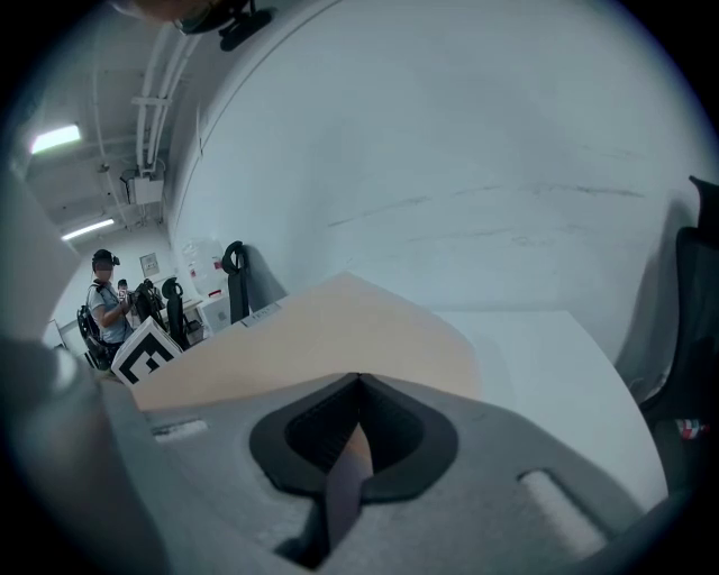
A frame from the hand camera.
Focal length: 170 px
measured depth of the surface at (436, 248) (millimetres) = 431
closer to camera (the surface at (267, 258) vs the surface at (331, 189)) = surface at (331, 189)
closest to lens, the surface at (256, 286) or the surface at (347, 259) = surface at (347, 259)
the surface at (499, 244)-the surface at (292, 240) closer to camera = surface at (499, 244)
